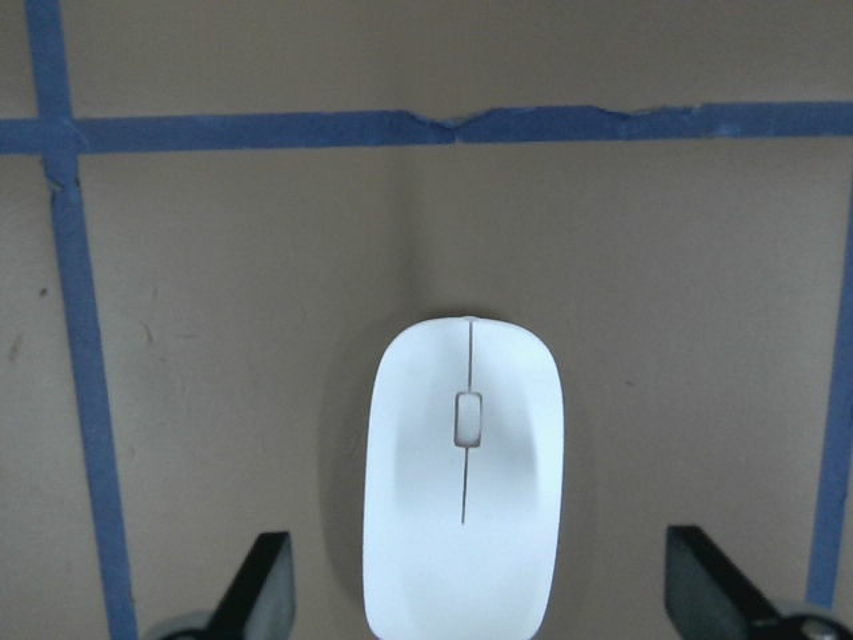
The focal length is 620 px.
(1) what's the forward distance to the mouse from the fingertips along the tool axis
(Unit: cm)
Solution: approximately 2.3 cm
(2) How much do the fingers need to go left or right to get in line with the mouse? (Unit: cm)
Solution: left: 0.2 cm
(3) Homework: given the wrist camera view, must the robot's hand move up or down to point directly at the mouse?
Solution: up
